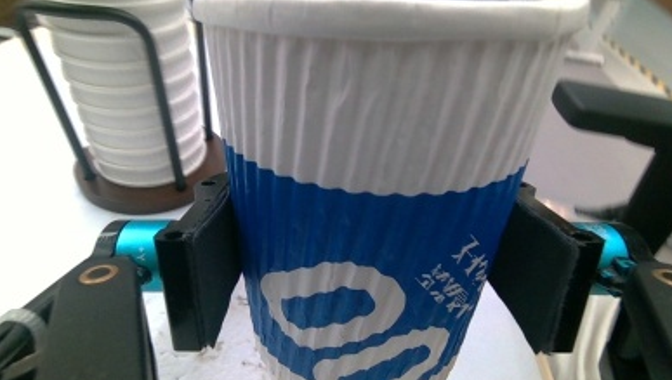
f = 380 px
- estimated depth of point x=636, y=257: 78 mm
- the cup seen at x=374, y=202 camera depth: 61 mm
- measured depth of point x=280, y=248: 72 mm
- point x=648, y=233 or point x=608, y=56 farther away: point x=608, y=56
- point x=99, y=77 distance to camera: 202 mm
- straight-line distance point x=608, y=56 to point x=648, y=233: 2990 mm
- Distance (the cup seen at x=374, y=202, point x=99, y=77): 207 mm
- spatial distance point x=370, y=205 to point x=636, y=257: 59 mm
